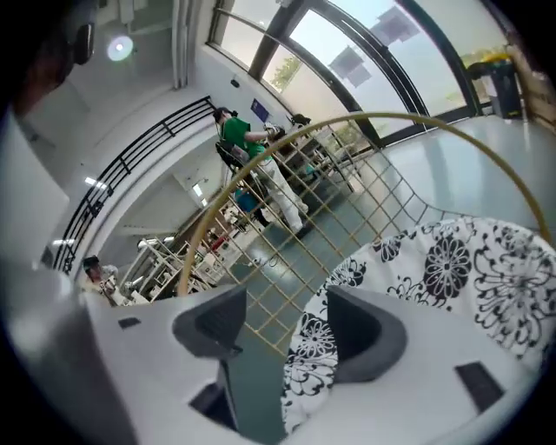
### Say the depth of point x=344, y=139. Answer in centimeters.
195 centimeters.

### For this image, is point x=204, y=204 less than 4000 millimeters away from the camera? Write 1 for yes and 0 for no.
0

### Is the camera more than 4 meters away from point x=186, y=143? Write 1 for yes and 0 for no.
0

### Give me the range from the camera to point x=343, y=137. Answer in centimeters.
194 centimeters.

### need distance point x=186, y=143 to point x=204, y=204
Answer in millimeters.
3686 millimeters.

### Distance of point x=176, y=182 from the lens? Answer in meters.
3.12 meters.

